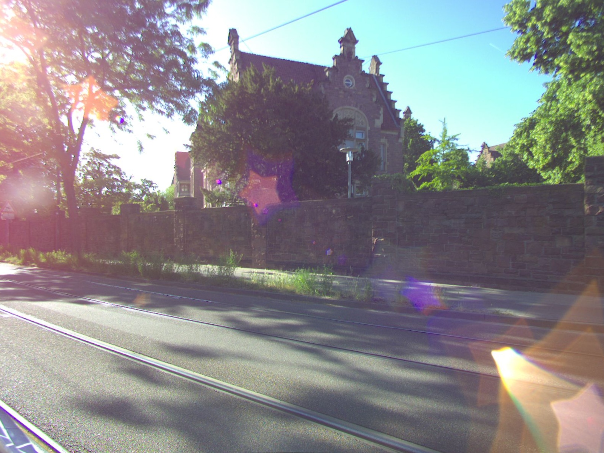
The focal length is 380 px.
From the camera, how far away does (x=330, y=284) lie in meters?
8.37

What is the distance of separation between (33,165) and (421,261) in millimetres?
39569

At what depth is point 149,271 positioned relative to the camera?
11.3 meters

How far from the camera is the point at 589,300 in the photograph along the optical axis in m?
7.40

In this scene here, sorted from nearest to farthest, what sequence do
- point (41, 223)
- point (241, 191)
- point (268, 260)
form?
point (268, 260)
point (241, 191)
point (41, 223)

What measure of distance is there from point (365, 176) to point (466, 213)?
420 inches

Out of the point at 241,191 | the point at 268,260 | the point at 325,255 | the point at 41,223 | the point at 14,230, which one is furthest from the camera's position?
the point at 14,230

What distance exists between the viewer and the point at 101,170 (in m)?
45.2

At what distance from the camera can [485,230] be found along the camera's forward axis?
908 cm

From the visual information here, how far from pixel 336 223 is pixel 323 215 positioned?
20.9 inches

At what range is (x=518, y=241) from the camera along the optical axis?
28.3 feet

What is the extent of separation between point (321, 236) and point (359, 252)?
141 cm

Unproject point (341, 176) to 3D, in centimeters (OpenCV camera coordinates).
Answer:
(201, -249, 1939)

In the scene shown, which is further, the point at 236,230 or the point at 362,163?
the point at 362,163

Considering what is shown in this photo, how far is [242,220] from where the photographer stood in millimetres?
14006

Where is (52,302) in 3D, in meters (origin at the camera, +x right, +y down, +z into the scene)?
(-5.58, 1.65, 8.28)

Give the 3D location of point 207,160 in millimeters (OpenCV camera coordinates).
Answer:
(-4794, -3268, 18994)

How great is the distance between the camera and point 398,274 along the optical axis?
10231 mm

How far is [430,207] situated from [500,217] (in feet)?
5.31

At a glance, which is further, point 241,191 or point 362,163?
point 241,191

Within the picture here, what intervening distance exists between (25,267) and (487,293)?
64.7 feet

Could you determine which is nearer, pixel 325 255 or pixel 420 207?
pixel 420 207

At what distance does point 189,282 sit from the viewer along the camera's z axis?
10.5m
